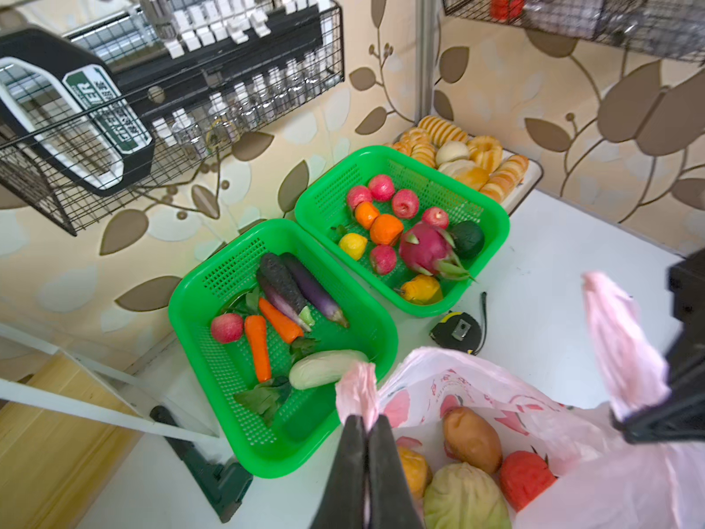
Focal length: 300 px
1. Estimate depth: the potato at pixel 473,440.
Approx. 36.6 cm
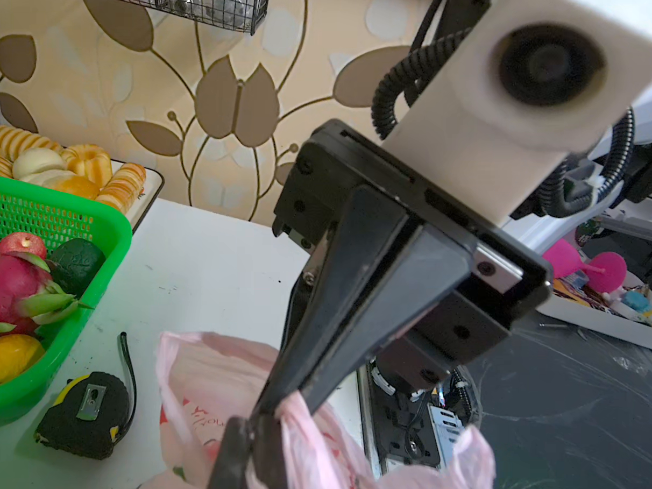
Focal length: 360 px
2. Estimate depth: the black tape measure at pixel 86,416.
Approx. 30.4 cm
